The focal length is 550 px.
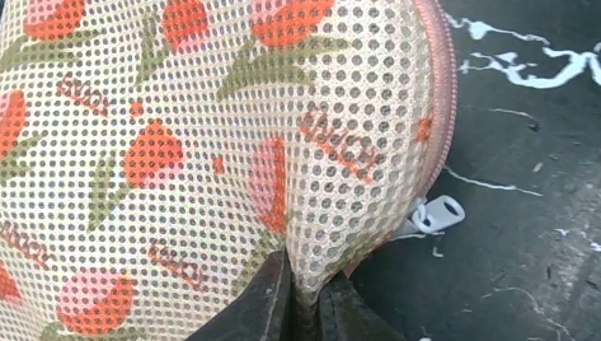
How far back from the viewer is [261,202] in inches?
5.80

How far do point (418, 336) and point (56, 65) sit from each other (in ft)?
0.53

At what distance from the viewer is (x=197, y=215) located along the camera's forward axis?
6.35 inches

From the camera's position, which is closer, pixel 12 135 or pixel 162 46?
pixel 162 46

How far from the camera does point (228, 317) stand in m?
0.10

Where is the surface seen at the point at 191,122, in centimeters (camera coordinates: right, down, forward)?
(-3.1, -1.3, 15.9)

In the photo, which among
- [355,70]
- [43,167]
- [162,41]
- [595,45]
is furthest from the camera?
[595,45]

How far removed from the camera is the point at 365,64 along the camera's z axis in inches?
4.65

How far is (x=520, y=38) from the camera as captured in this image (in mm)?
209

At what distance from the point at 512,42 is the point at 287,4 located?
119 mm

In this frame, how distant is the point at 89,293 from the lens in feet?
0.57

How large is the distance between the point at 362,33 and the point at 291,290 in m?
0.06

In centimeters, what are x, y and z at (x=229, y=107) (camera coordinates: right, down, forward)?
(-1.9, -1.7, 14.8)

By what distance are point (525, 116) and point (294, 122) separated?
0.12 meters

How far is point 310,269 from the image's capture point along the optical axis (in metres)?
0.12

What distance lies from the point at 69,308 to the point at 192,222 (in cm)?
5.4

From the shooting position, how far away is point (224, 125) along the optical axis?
0.494ft

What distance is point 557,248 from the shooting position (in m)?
0.20

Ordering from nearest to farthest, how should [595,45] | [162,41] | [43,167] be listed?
[162,41]
[43,167]
[595,45]

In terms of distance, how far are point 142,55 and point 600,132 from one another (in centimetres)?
16.2

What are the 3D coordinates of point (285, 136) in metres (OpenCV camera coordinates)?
(-0.003, -0.007, 0.126)

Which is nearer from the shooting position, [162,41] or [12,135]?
[162,41]

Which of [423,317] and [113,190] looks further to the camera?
[423,317]
